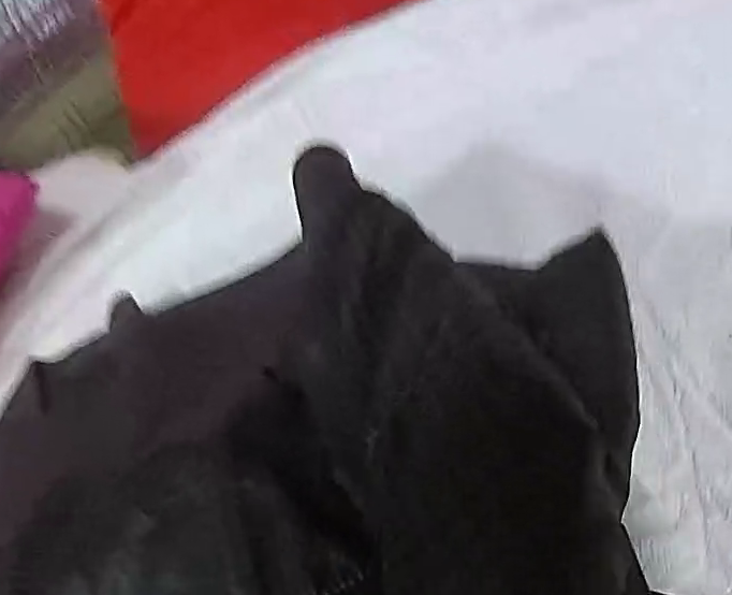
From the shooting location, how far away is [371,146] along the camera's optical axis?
38.8cm

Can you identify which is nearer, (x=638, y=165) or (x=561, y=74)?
(x=638, y=165)

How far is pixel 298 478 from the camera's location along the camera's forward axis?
158mm

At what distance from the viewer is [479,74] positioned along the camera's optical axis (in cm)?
39.3

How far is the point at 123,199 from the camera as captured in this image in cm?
56.8

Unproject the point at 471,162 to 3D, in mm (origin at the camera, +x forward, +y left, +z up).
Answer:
(322, -51, 68)

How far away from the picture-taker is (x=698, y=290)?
0.660ft

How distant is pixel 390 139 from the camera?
1.255 ft

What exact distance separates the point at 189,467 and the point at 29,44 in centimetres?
96.6

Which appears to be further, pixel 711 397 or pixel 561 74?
pixel 561 74

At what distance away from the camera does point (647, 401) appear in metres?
0.184

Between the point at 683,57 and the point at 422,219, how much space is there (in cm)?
16.5

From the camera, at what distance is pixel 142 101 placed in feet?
2.351

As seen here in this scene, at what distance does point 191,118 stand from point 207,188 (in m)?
0.237

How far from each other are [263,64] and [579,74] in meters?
0.397

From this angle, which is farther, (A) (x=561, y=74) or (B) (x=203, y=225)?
(B) (x=203, y=225)

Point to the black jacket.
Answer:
(292, 501)

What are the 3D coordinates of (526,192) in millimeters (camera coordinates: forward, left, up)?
(285, -70, 47)
